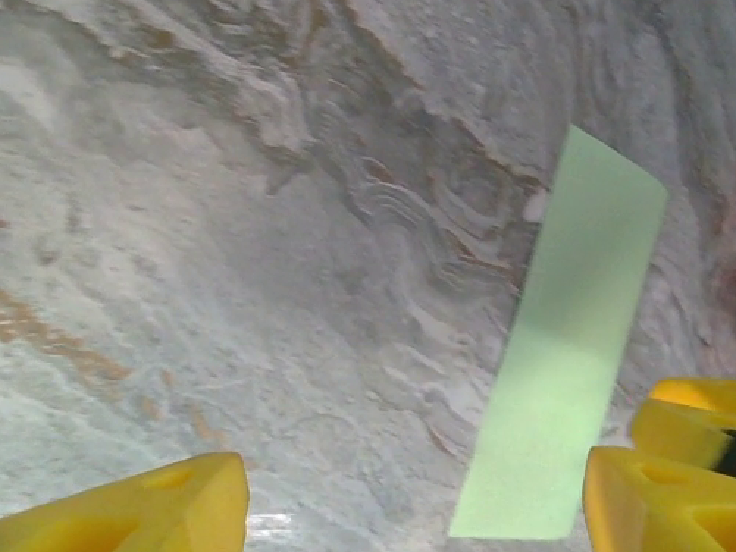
I'd like the distance from the camera to the spot at pixel (197, 107). Report lengths in m. Reply in plain English.
0.164 metres or so.
depth of the spot at pixel (491, 181)
Report lengths in m. Reply in plain English.
Roughly 0.239 metres.
depth of the spot at pixel (127, 81)
Report lengths in m. Reply in plain English.
0.153 metres or so.
Looking at this photo, what's the depth of the spot at pixel (85, 524)? Report lengths in m. Reply in plain English.
Approximately 0.074 metres.
Work out how far the spot at pixel (513, 104) is from the camera's viewpoint. Report lengths in m. Reply in plain English.
I'd estimate 0.240 metres.
Say whether the spot at pixel (188, 132) sits closer to the lens than the spot at pixel (567, 306) does. Yes or no?
yes
Please give distance of the spot at pixel (491, 181) from the spot at pixel (513, 104). Report lengths in m. Reply in plain English.
Around 0.035 metres, point to point.
How distant is the spot at pixel (567, 306) from the spot at pixel (85, 524)? Report lengths in m. Reply in plain English.
Straight line: 0.250 metres.
